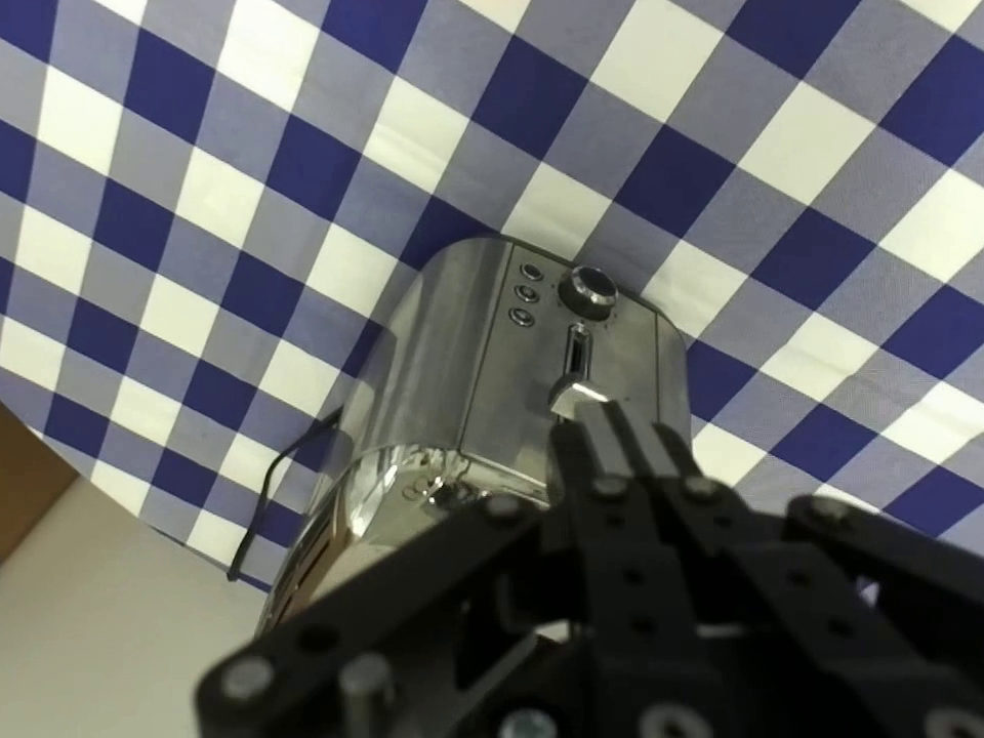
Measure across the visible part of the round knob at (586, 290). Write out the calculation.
Real span ≈ 2.6 cm
Edge pixels: (566, 275), (611, 309)
Span in the image = √((611 - 566)² + (309 - 275)²) = 56 px
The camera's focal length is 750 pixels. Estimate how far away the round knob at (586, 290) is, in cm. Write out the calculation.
Distance = focal length · real span / span in the image = 750 · 2.6 / 56 = 34.8 cm
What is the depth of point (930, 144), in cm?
33.7
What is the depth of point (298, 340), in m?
0.454
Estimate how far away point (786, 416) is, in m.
0.424
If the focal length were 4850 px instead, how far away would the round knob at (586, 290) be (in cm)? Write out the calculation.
Distance = focal length · real span / span in the image = 4850 · 2.6 / 56 = 225.2 cm
